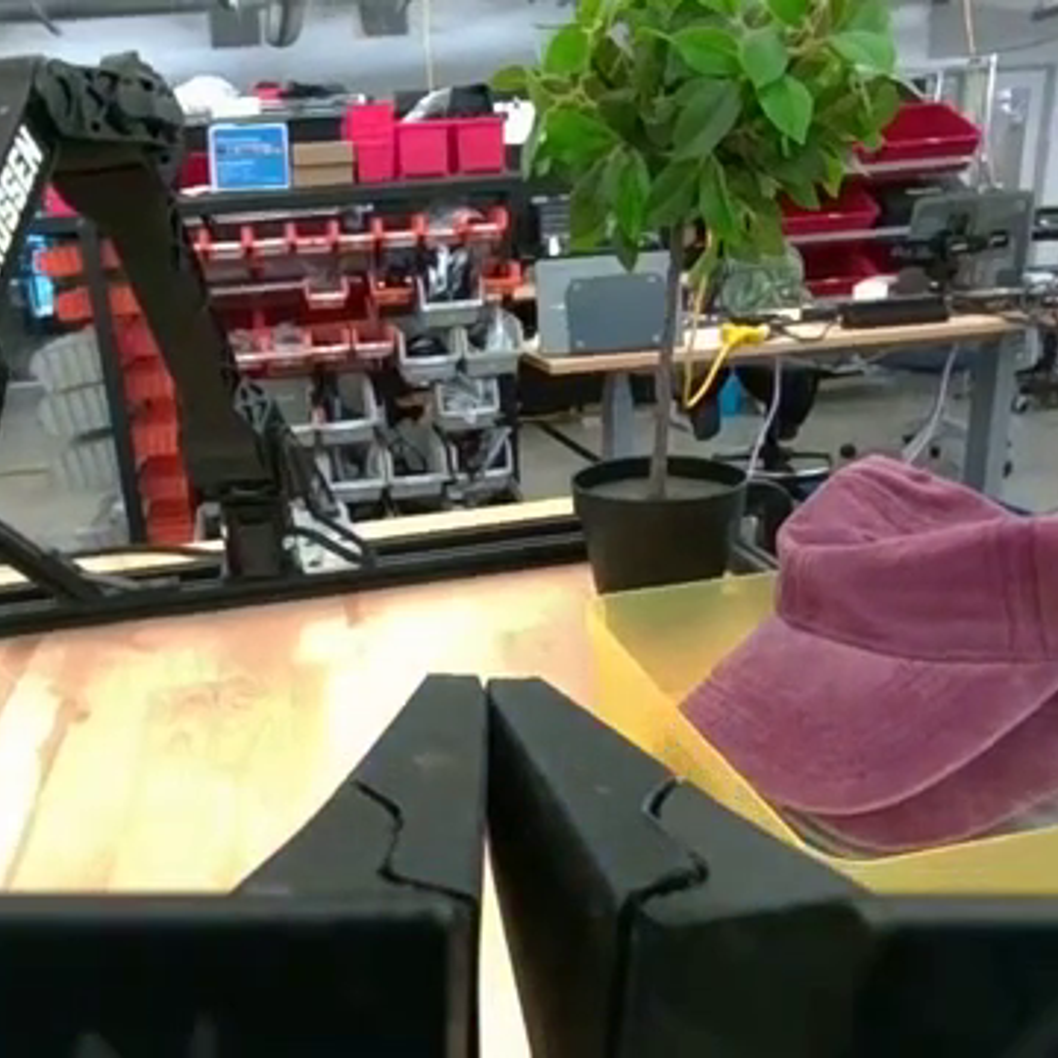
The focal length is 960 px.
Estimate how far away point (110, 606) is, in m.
0.754
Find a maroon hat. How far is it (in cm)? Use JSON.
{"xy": [971, 662], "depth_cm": 36.9}
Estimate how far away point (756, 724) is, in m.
0.405
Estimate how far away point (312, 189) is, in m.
2.207
